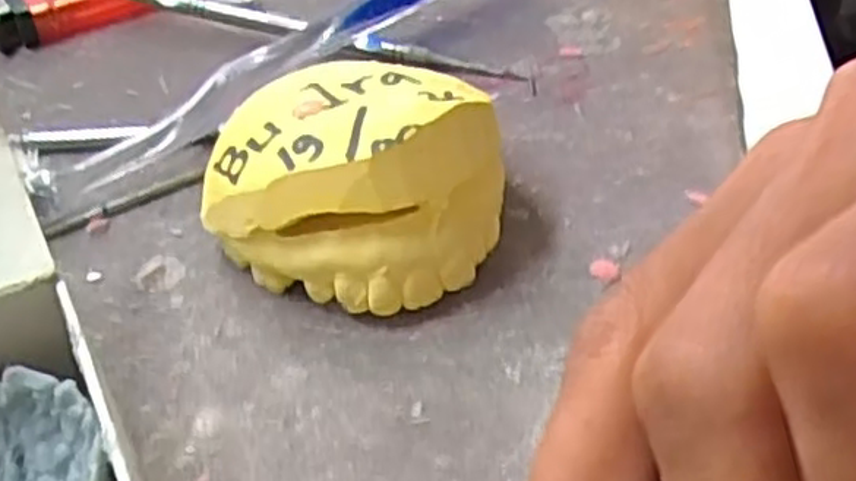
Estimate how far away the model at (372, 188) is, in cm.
19.9
